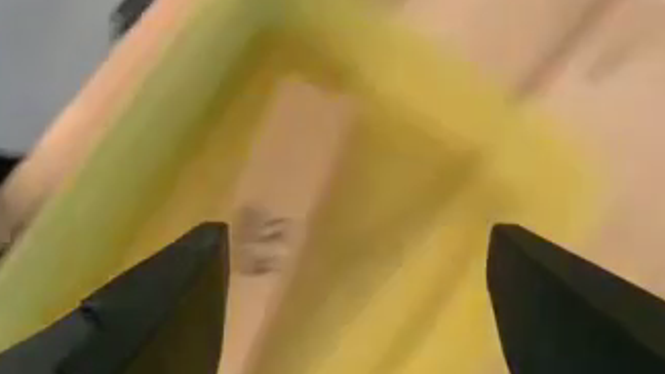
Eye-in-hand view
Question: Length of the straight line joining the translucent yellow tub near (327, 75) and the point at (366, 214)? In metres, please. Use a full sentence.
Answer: A straight line from the translucent yellow tub near (327, 75) to the point at (366, 214) would be 0.054 metres long.

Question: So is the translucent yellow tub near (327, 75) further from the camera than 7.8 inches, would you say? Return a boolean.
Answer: true

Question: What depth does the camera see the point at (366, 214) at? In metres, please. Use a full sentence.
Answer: The point at (366, 214) sits 0.249 metres from the camera.

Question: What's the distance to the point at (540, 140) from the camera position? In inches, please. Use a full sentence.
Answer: In this image, the depth of the point at (540, 140) is roughly 9.6 inches.

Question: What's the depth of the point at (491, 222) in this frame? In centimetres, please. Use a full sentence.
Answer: Looking through the camera, the point at (491, 222) is about 24.3 centimetres away.

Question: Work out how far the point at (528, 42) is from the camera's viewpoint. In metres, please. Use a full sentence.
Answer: The range from the camera to the point at (528, 42) is 0.246 metres.

